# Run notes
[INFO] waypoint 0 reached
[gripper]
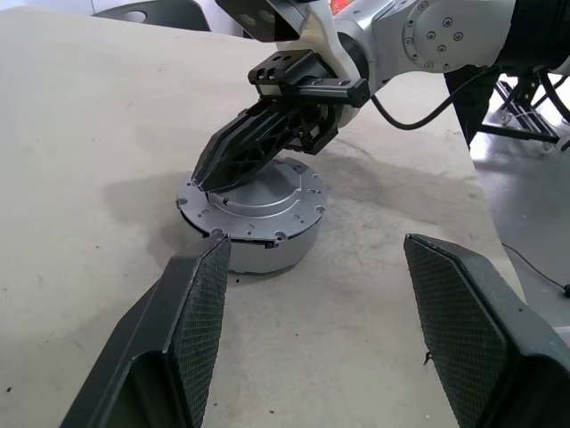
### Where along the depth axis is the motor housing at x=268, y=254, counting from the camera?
20.8 centimeters.

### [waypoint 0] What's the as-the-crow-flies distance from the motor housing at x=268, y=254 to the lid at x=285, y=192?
4.2 centimeters.

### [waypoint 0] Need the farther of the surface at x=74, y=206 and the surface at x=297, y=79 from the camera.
The surface at x=74, y=206.

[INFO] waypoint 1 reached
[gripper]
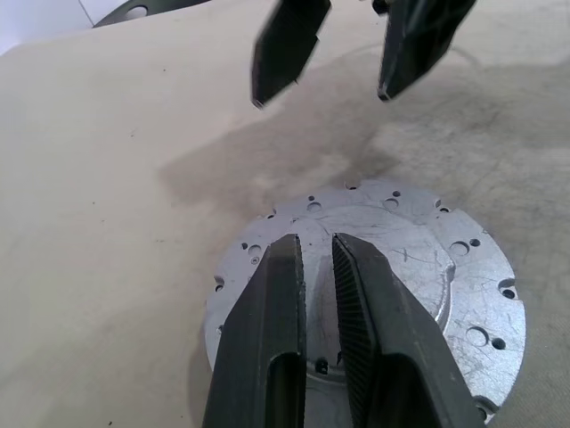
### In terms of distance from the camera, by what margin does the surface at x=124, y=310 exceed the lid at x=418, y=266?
5.8 centimeters.

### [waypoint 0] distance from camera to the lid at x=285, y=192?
22.3 centimeters.

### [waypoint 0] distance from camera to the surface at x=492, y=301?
6.5 centimeters.

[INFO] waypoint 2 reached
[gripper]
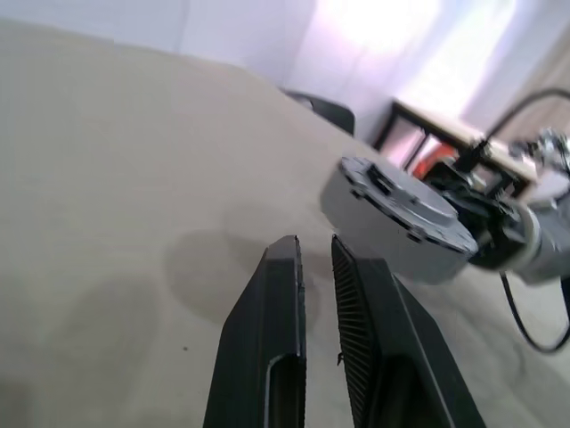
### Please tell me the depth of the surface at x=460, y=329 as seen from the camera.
32.1 centimeters.

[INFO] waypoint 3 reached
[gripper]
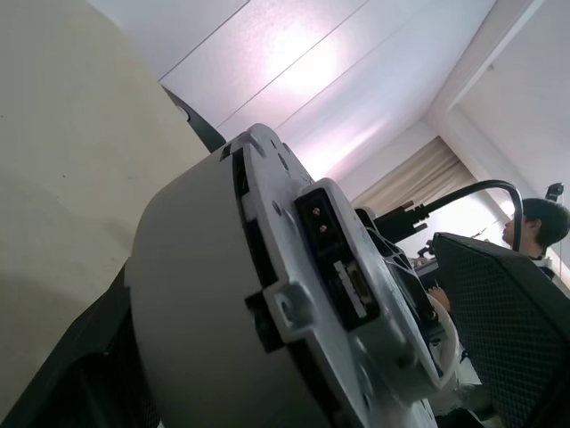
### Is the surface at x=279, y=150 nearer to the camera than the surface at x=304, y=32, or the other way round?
The surface at x=279, y=150.

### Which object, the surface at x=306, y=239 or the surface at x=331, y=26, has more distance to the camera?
The surface at x=331, y=26.

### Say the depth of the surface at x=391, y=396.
6.6 centimeters.

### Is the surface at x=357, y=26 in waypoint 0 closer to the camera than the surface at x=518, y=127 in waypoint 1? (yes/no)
No.

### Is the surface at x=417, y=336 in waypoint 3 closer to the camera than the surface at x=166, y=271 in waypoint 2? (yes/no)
Yes.

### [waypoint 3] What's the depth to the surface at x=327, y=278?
6.8 centimeters.

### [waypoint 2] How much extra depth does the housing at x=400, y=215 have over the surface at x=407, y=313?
11.1 centimeters.

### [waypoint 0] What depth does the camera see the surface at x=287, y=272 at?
23.1 centimeters.

